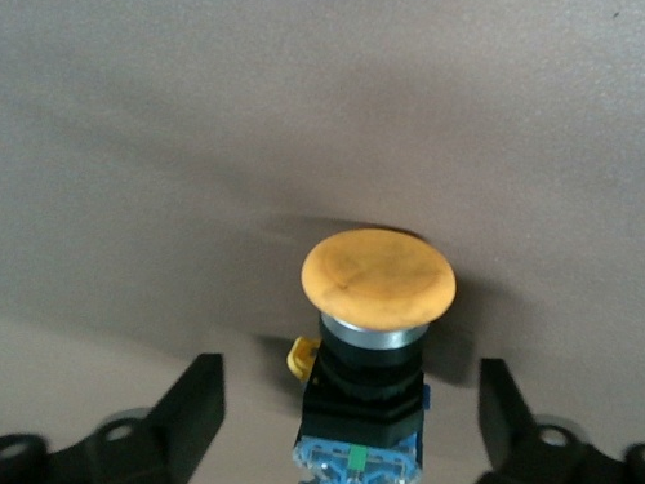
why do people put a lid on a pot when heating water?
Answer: it keeps the heat in so the water boils faster.
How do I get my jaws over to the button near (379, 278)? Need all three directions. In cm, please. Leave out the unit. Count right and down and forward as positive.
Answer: [+1.0, -4.7, -3.8]
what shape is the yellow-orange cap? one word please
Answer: round
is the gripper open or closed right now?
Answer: it's open
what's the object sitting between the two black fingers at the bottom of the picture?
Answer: it's a push button switch with a yellow-orange mushroom-style cap.
